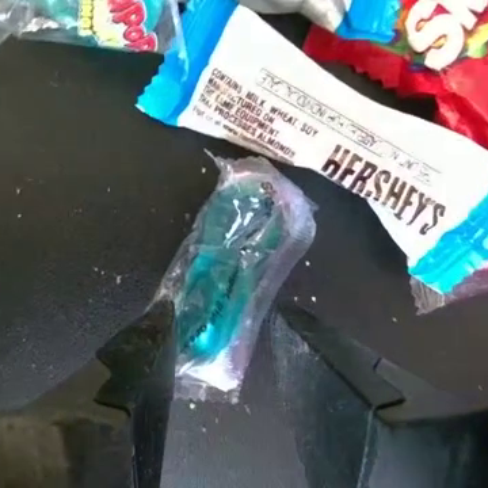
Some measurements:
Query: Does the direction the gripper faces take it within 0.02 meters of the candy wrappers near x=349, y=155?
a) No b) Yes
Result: a)
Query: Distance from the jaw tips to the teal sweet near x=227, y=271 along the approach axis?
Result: 0.6 centimeters.
